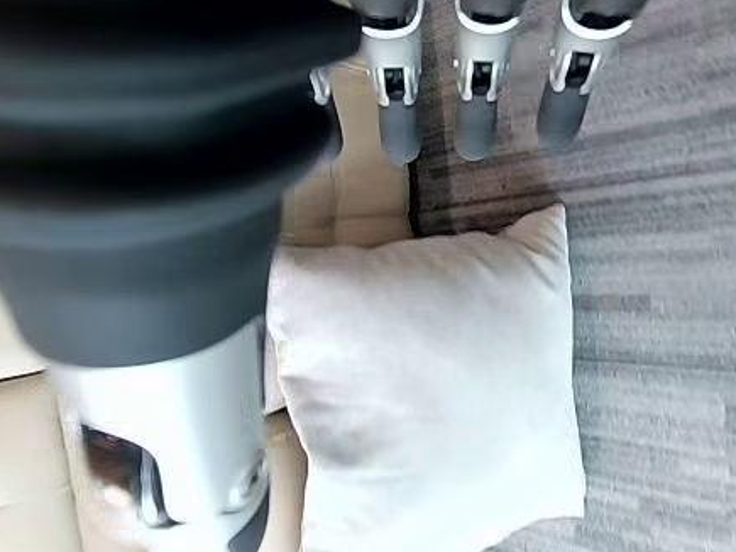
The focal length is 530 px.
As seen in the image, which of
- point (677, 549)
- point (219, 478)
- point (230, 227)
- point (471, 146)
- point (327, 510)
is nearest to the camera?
point (230, 227)

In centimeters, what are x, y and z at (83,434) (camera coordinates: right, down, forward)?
(-4.5, 2.5, 8.8)

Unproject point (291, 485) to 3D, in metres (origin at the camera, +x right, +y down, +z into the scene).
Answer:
(-0.081, 0.225, 0.589)

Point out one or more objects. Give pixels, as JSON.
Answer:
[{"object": "white cushion", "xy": [428, 400]}]

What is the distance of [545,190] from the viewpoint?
69.2 centimetres

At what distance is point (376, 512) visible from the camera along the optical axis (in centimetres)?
53.3

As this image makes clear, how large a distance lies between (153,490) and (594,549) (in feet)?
2.635

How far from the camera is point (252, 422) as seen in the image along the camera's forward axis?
96 millimetres

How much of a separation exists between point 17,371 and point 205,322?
1008mm

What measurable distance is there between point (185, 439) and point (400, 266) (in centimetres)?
47.9

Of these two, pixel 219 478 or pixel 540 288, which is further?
pixel 540 288

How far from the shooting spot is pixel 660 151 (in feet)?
1.974

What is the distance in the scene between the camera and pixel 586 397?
0.707 m

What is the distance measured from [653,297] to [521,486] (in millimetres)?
269

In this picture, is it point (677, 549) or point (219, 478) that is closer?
point (219, 478)

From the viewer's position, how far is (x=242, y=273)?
0.074 meters

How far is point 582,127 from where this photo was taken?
0.650 m

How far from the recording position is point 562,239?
2.178 feet
